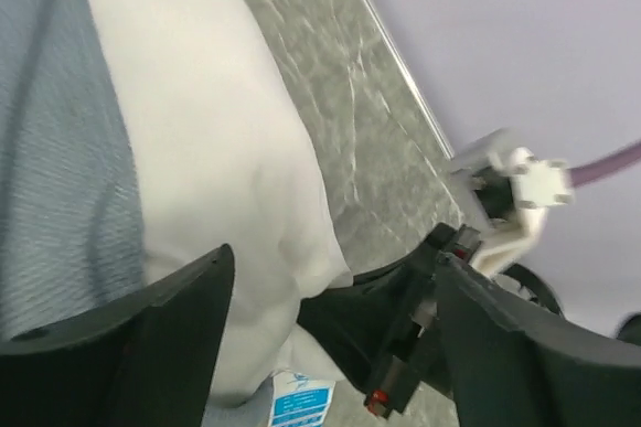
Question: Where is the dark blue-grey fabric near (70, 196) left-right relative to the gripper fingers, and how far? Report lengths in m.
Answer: Left 0.103 m

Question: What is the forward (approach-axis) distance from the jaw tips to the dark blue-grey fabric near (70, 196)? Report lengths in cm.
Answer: 2.5 cm

